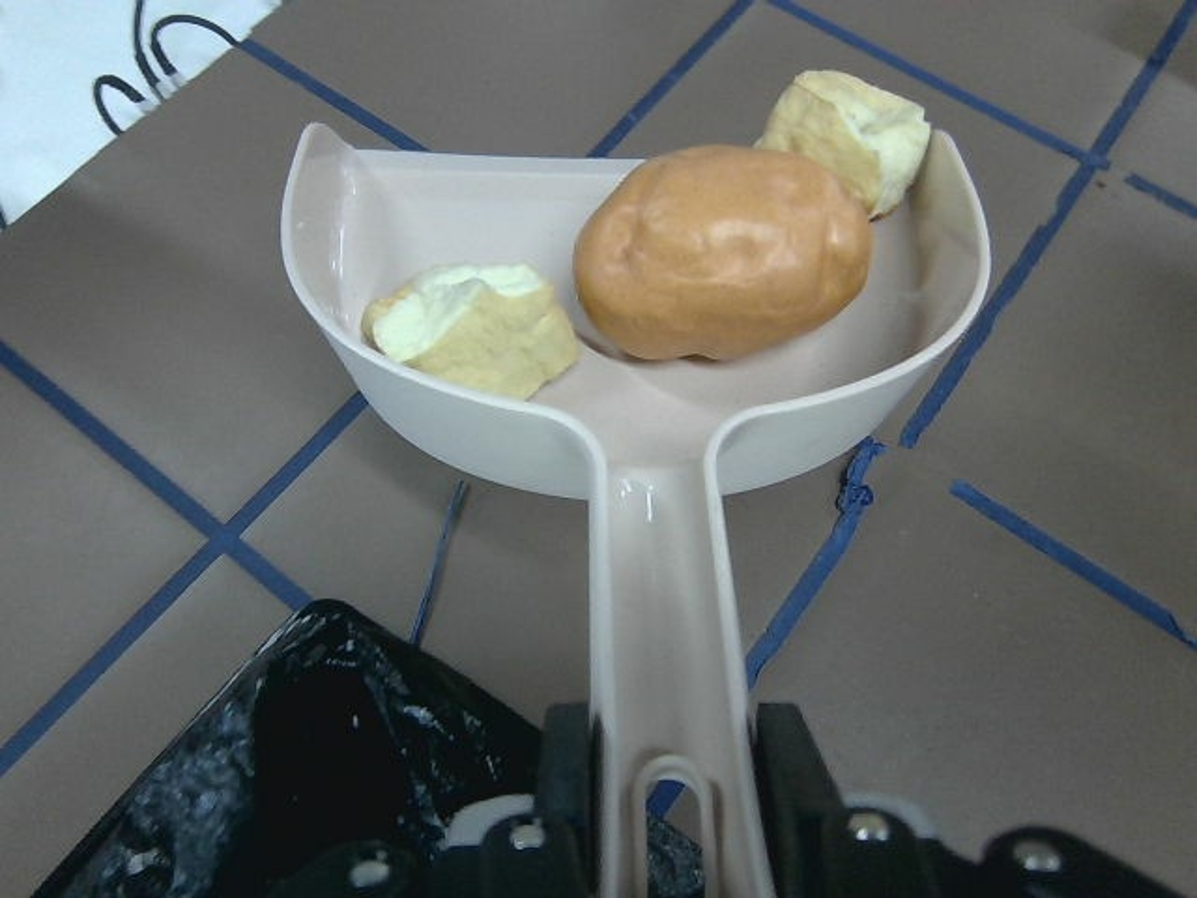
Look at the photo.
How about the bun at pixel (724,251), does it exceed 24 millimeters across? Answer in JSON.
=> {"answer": true}
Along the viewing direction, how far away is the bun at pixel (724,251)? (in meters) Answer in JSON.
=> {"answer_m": 0.216}
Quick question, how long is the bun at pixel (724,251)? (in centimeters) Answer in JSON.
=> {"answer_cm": 7.8}
